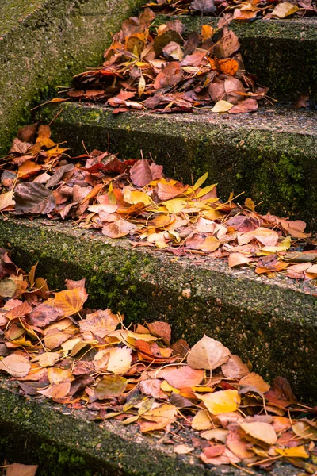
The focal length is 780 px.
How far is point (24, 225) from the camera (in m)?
1.53
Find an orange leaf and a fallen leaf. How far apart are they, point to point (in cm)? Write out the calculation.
Orange leaf: at (70, 301), depth ≈ 141.2 cm
Fallen leaf: at (208, 354), depth ≈ 126.5 cm
Offset in the image plane ≈ 25.0 cm
Depth offset = 141.2 - 126.5 = 14.7 cm
Total distance = √(offset in the image plane² + depth offset²) = √(25.0² + 14.7²) = 29.0 cm
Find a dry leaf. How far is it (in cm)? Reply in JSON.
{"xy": [221, 401], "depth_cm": 120.2}
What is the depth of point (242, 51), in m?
1.70
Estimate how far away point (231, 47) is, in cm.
168.2
